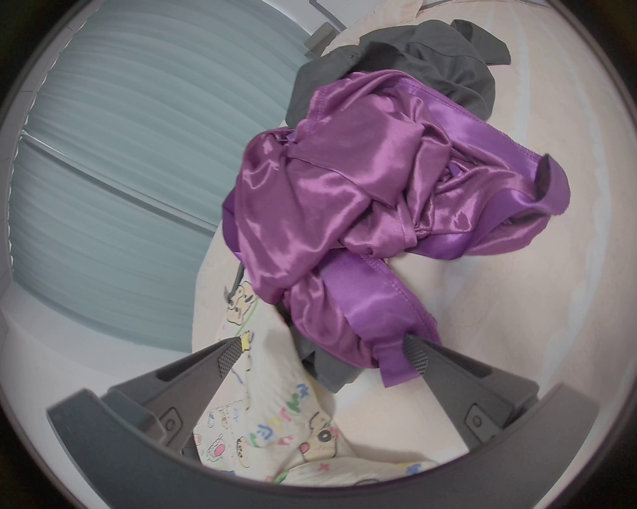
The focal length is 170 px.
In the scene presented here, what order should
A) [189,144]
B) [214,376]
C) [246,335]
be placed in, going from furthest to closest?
[189,144], [246,335], [214,376]

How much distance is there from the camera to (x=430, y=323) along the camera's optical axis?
78 millimetres

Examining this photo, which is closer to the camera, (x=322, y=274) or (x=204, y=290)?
(x=322, y=274)

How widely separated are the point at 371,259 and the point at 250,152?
0.155 metres

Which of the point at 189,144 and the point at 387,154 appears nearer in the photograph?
the point at 387,154

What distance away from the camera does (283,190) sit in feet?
0.350

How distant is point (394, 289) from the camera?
0.283 feet

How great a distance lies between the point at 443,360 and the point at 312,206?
0.098 meters

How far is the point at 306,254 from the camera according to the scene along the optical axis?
0.093 m

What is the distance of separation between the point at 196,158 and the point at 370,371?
54.73 inches

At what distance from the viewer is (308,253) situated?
92mm

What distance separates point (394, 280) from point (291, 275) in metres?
0.058

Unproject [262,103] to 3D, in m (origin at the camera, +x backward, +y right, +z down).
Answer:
(-0.937, -0.393, -1.070)

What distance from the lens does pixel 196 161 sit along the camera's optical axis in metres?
0.924

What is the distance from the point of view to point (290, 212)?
0.322 feet

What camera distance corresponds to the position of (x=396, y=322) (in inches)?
3.19

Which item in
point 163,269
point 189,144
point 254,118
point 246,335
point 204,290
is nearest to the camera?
point 246,335

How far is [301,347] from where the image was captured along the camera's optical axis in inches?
4.43

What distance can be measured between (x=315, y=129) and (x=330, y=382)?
180 millimetres

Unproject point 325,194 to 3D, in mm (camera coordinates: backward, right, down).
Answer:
(-93, 4, -34)

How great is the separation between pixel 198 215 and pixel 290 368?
1.352 metres

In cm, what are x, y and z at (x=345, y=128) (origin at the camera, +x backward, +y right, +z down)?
(-9.6, 1.8, -8.3)

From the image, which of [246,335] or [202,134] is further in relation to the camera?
[202,134]
